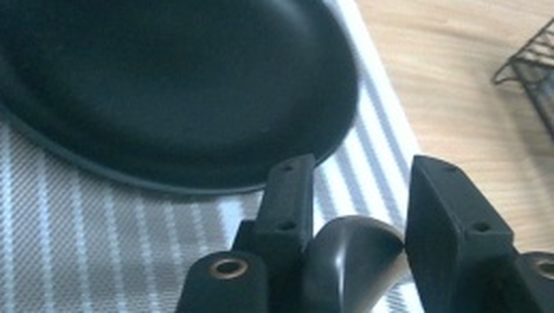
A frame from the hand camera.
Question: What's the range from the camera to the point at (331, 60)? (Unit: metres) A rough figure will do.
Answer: 0.30

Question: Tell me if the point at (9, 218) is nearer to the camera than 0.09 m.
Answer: nope

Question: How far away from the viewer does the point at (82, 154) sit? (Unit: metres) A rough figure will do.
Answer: 0.19

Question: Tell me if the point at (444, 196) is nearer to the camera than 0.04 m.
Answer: nope

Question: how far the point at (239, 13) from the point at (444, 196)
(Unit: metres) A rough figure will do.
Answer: 0.24

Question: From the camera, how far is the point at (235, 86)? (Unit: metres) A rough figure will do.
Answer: 0.27

